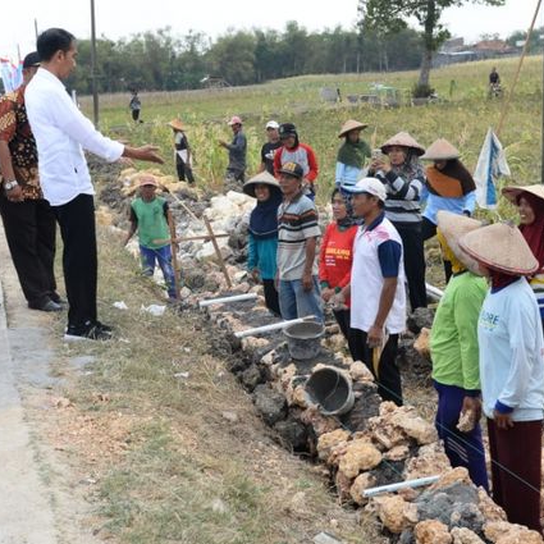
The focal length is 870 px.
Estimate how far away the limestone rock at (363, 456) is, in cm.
508.6
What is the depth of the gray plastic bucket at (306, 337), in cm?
652.0
